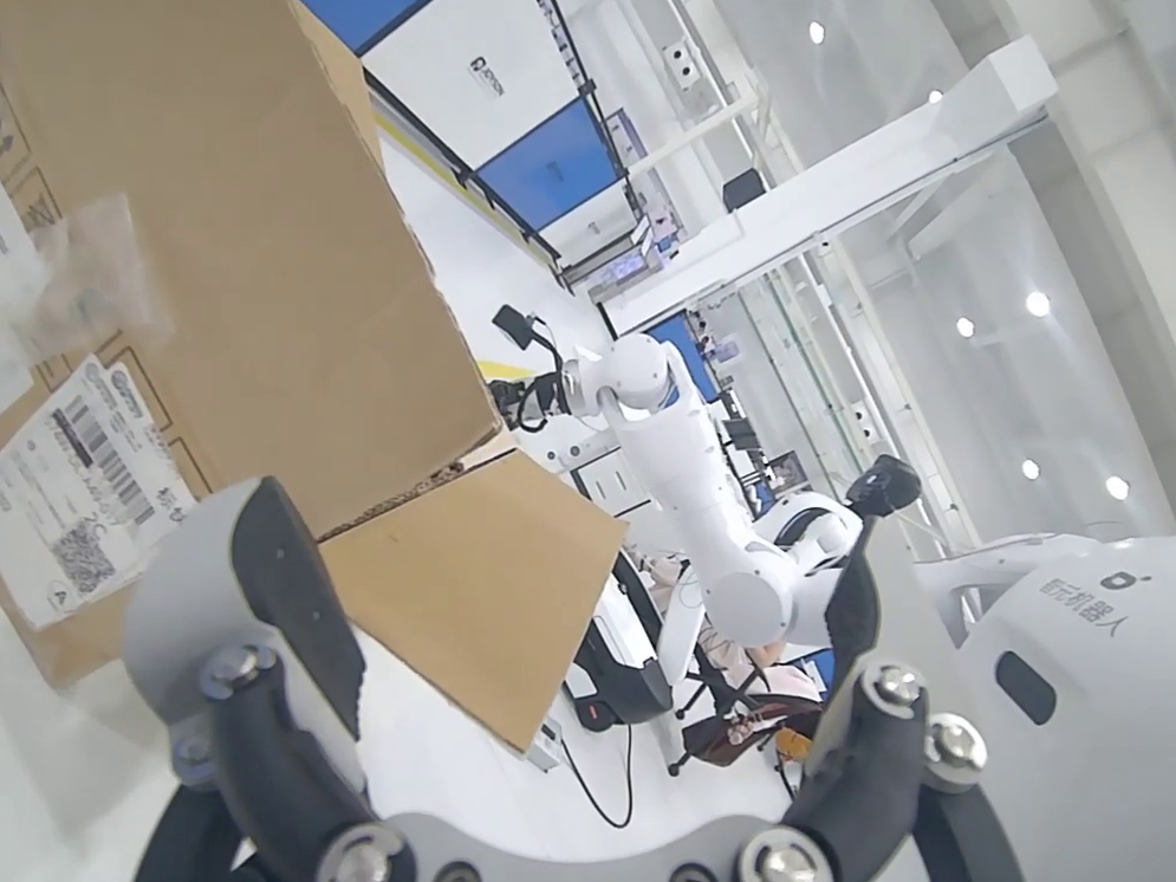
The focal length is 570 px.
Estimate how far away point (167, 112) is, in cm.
17.6
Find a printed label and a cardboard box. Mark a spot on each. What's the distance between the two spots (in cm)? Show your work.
Printed label: pixel (80, 499), depth ≈ 22.4 cm
Cardboard box: pixel (154, 127), depth ≈ 17.9 cm
Gap in the image plane ≈ 14.0 cm
Depth gap = 22.4 - 17.9 = 4.5 cm
Total distance = sqrt(gap in the image plane^2 + depth gap^2) = sqrt(14.0^2 + 4.5^2) = 14.7 cm
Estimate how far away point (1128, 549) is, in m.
0.336
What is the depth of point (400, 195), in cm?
286.6
